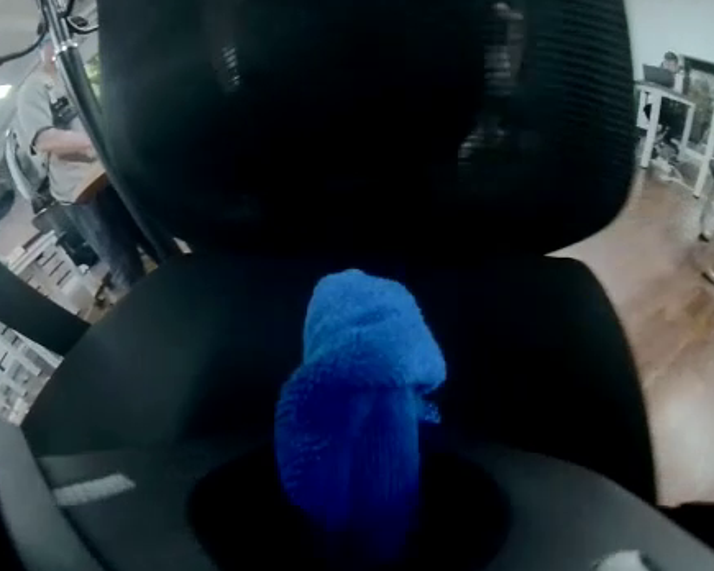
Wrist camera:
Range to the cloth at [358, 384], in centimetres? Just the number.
7.0

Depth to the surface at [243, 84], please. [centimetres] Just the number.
12.9

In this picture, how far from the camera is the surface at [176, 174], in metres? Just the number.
0.196

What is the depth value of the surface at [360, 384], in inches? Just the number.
2.7

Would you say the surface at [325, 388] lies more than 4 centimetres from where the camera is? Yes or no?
Yes

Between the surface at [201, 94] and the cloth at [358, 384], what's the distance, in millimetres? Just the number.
212

